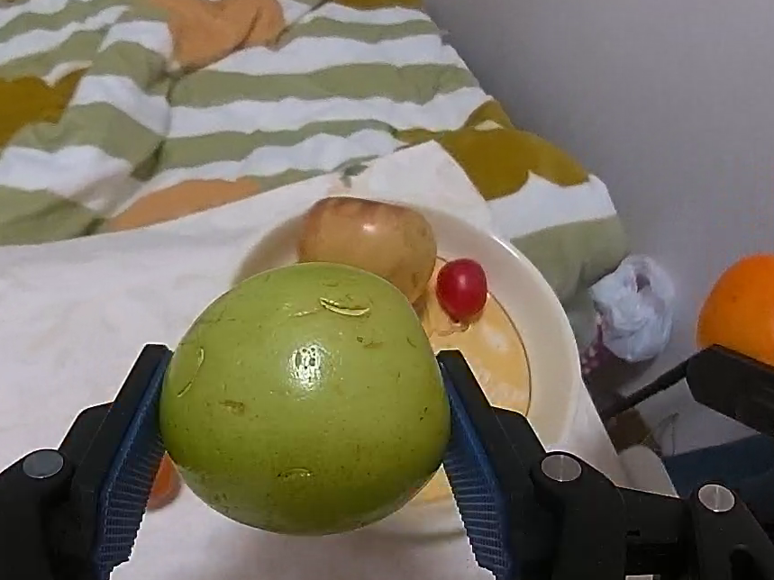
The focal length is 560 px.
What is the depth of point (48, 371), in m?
0.260
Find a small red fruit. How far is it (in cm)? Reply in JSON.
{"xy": [462, 285], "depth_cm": 30.6}
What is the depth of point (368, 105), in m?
0.754
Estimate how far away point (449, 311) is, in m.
0.311
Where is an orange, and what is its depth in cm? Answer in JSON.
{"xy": [769, 320], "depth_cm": 11.7}
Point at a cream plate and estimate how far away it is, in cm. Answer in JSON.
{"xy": [525, 297], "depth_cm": 31.2}
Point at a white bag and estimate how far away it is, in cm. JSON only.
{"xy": [633, 306], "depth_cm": 69.3}
